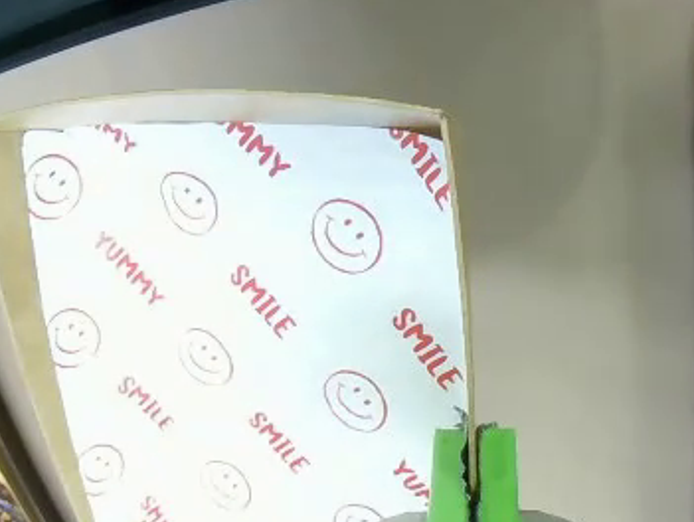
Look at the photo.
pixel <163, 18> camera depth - 318 millimeters
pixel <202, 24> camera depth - 324 millimeters
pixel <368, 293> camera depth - 146 millimeters
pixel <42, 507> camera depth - 519 millimeters
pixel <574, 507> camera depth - 358 millimeters
